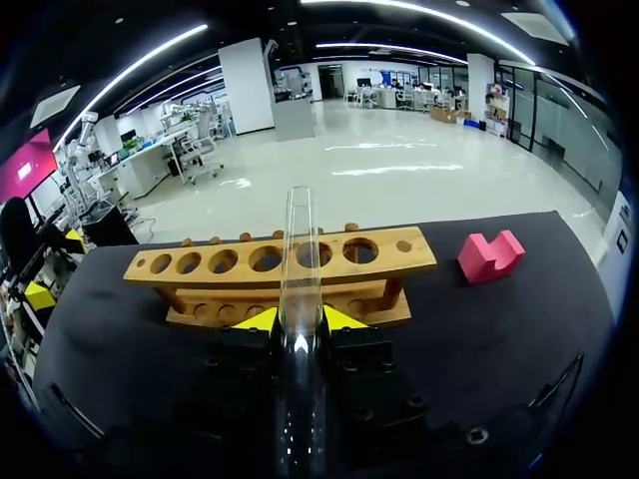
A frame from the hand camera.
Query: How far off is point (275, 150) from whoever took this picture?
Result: Roughly 10.3 ft.
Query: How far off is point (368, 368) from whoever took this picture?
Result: Roughly 0.2 ft.
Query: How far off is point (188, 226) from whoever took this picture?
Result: Roughly 5.8 ft.
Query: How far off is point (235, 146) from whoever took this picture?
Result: Roughly 12.3 ft.
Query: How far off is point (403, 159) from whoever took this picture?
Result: Roughly 7.9 ft.
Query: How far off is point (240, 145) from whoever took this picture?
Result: Roughly 12.3 ft.
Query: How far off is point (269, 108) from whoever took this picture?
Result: Roughly 13.3 ft.
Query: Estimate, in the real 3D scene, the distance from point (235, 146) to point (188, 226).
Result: Roughly 8.5 ft.
